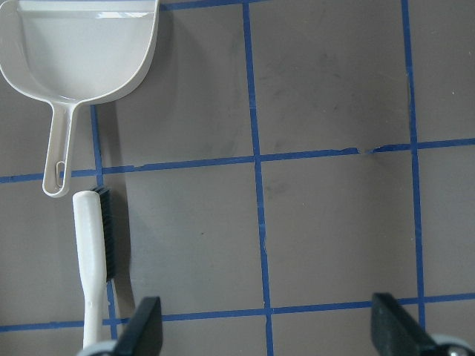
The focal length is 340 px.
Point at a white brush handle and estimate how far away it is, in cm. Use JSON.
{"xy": [86, 202], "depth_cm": 47.6}
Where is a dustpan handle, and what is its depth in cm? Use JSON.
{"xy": [56, 178], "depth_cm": 46.8}
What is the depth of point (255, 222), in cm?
52.5
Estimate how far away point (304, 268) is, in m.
0.527
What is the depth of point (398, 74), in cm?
50.8
